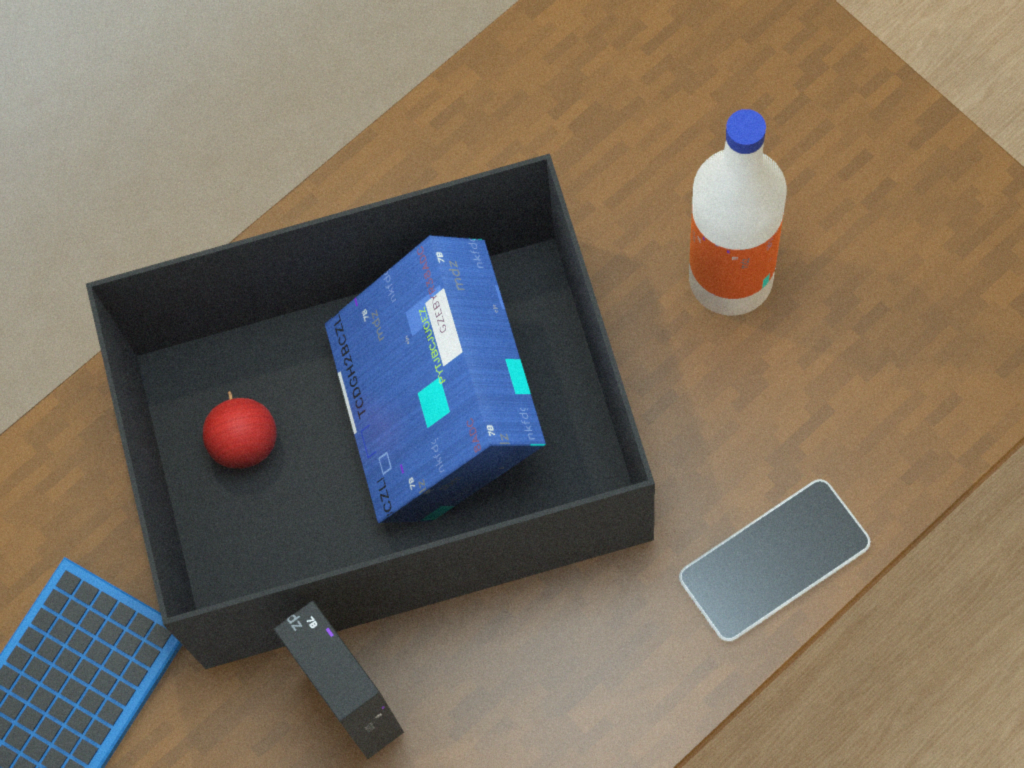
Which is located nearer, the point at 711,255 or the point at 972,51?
the point at 711,255

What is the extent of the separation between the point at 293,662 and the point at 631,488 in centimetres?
35.2

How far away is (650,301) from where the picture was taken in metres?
1.903

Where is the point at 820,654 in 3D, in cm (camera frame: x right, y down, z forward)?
(36.7, 32.1, 252.1)

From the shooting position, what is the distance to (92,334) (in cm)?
254.9

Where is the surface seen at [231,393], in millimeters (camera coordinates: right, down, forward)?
(-250, 8, 1894)

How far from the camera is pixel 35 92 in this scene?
208.5 centimetres

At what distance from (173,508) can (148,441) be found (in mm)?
69

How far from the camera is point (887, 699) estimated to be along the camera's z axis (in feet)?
8.199

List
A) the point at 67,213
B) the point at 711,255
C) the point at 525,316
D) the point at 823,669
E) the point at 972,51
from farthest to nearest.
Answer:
1. the point at 972,51
2. the point at 823,669
3. the point at 67,213
4. the point at 525,316
5. the point at 711,255

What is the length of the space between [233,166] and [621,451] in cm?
83.1

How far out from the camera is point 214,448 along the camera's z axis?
5.988 feet

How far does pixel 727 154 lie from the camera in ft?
5.426

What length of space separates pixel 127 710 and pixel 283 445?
0.874 feet

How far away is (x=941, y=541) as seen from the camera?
100.72 inches

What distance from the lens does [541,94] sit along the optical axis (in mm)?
1978

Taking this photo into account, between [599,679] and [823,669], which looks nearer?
[599,679]

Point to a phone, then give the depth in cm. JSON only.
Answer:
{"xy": [774, 560], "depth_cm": 180.9}
